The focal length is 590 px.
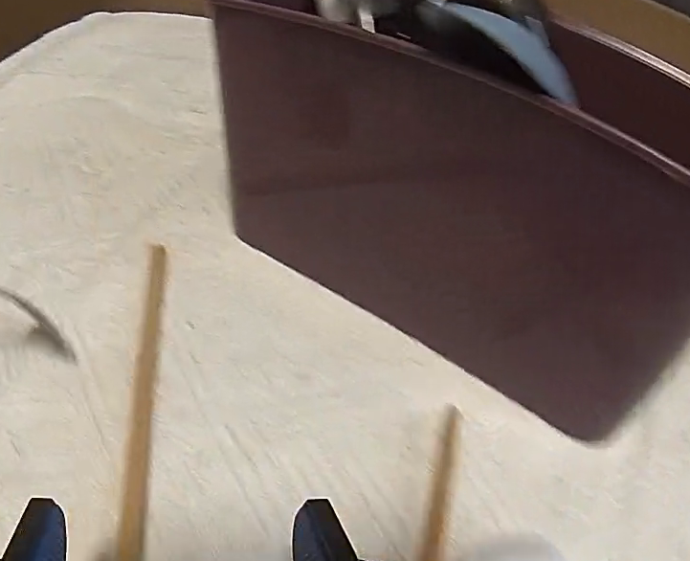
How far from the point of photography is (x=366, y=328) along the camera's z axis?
0.710 ft

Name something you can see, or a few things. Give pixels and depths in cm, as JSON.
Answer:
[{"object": "white cloth", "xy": [10, 169], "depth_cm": 27.0}]

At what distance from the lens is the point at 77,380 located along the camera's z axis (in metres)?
0.18

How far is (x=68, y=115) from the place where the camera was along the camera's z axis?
1.024ft

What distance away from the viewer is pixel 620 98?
18.9 centimetres

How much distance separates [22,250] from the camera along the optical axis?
0.23m

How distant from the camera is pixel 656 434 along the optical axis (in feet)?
0.65

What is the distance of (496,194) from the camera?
161mm

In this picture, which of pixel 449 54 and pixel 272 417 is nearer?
pixel 449 54

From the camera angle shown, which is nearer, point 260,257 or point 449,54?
point 449,54

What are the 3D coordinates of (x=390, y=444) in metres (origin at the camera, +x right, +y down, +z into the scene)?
(0.016, 0.051, 0.182)

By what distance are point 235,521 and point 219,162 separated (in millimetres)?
183

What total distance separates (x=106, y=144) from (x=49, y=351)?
14.2cm

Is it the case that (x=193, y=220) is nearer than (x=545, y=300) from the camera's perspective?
No

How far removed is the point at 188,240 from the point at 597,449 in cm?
18.0

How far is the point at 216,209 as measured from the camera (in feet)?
0.84

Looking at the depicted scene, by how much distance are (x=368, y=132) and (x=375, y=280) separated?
0.06 metres

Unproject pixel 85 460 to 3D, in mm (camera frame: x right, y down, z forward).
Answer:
(-79, 55, 163)
